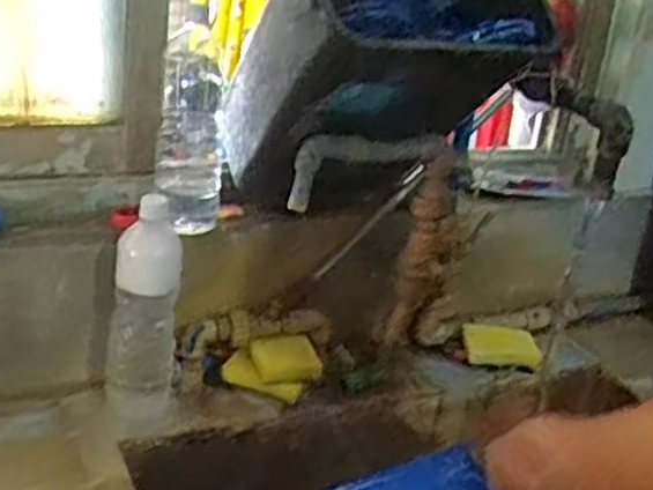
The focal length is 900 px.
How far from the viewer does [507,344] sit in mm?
1490

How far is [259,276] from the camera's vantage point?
119.3 centimetres

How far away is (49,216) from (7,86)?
17.5 centimetres

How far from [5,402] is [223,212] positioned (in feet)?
1.20

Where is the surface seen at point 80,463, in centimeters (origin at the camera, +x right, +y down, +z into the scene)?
(-28.1, 25.0, 102.4)

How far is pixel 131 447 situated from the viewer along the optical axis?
43.30 inches

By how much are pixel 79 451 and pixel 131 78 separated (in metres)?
0.46

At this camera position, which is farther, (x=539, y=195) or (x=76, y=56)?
(x=539, y=195)

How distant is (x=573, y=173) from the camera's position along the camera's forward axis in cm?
155.7

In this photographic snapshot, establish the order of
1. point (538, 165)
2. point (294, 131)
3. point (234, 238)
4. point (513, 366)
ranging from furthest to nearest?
point (538, 165) > point (513, 366) > point (234, 238) > point (294, 131)

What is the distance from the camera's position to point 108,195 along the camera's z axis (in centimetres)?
117.1

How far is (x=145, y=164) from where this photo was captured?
1.17 meters

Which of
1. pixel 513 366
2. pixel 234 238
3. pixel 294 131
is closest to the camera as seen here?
pixel 294 131

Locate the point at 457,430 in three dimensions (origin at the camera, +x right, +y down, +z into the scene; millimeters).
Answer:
(199, 282, 1385)

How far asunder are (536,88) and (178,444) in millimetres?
618

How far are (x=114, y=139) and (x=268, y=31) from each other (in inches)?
9.93

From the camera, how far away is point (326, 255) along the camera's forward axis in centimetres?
124.0

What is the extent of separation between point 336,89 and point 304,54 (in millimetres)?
56

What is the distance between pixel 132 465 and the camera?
1.10 meters

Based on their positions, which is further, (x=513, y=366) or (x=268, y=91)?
(x=513, y=366)

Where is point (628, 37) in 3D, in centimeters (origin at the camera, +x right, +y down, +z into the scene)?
(47.7, -32.8, 144.8)

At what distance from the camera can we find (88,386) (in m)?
1.15

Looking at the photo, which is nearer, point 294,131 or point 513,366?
point 294,131
